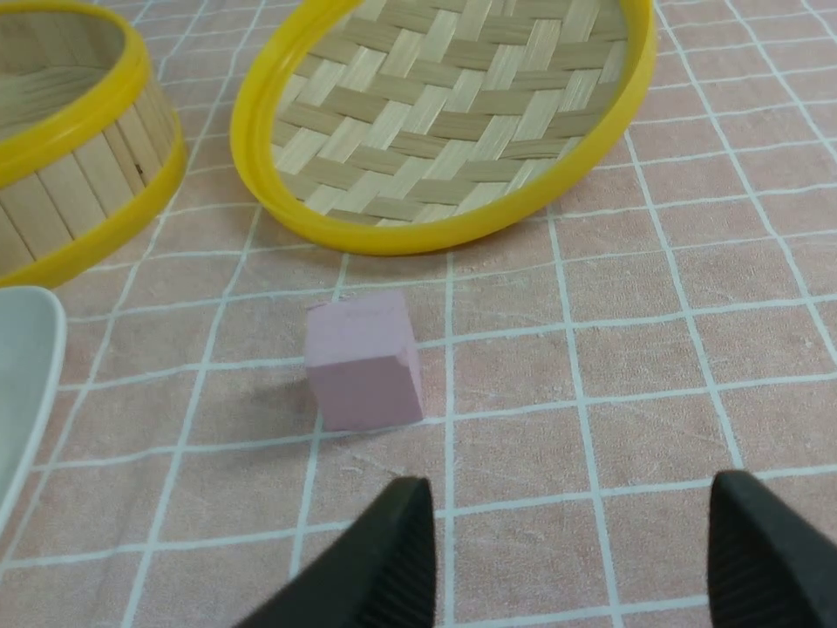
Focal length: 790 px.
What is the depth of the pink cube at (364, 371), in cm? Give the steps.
True size ≈ 4.9 cm
Opposite edges: (348, 299), (377, 429)
Size in pixels = sqrt((377 - 348)^2 + (429 - 299)^2) = 133 px
Distance from the camera = focal length * true size / size in pixels = 790 * 4.9 / 133 = 29.1 cm
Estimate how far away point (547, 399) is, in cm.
29.3
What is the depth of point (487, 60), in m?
0.435
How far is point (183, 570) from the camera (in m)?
0.251
